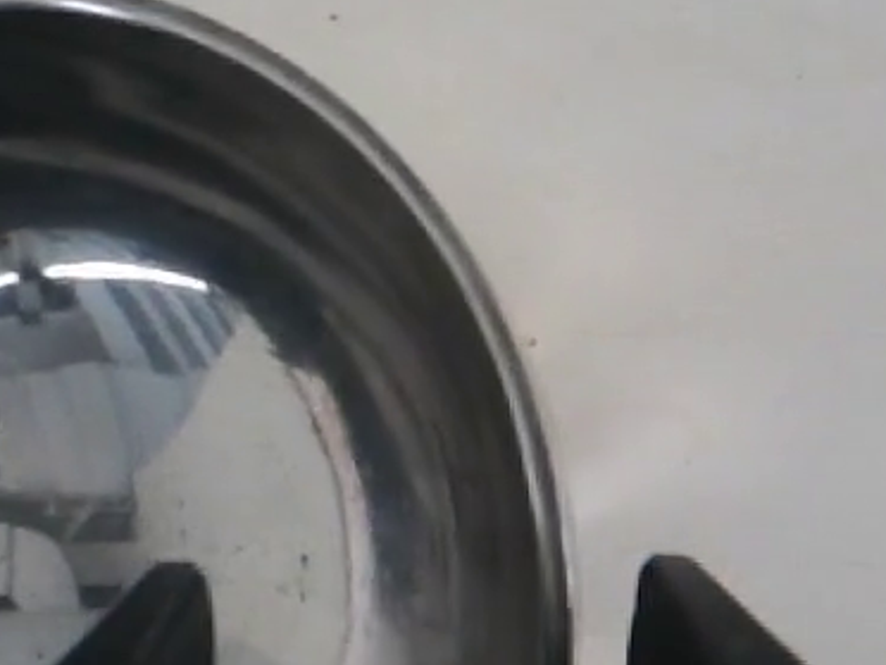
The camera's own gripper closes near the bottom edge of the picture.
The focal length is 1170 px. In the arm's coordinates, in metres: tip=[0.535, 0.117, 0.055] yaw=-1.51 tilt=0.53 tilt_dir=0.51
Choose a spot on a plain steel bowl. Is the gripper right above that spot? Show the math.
Plain steel bowl: pixel (339, 480)
Spot straight below the gripper: (490, 600)
Gap right in the picture ≈ -0.018 m
Gap up in the picture ≈ 0.016 m
Picture right, in the arm's axes = (cos(yaw), sin(yaw)) = (cos(-1.51), sin(-1.51)) = (0.061, -0.998)
Picture up, in the arm's axes = (-sin(yaw), cos(yaw)) = (0.998, 0.061)
Move = gap right × picture right + gap up × picture up = -0.018 × (0.061, -0.998) + 0.016 × (0.998, 0.061) = (0.015, 0.019) m
Goal = tip + move = (0.535, 0.117) + (0.015, 0.019) = (0.550, 0.136) m
Length of the move = √(0.015² + 0.019²) = 0.024 m
Lined up (within 0.02 m)? 0.024 ≥ 0.02, so no
